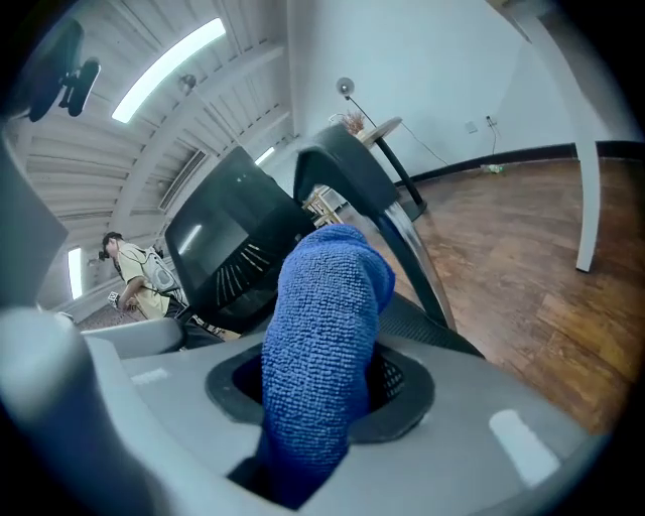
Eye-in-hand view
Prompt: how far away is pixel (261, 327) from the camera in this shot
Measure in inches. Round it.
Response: approximately 16 inches

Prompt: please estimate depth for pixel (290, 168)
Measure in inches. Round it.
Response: approximately 177 inches

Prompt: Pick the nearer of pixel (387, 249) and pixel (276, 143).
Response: pixel (387, 249)

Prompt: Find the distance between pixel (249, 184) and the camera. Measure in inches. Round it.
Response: approximately 17 inches

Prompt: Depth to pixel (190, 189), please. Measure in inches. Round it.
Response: approximately 95 inches

